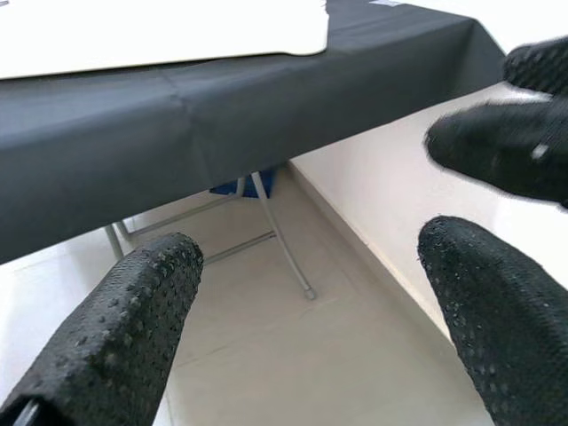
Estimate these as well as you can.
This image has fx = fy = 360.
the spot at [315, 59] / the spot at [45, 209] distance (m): 0.337
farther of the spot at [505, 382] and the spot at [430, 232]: spot at [430, 232]
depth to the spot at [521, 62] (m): 0.168
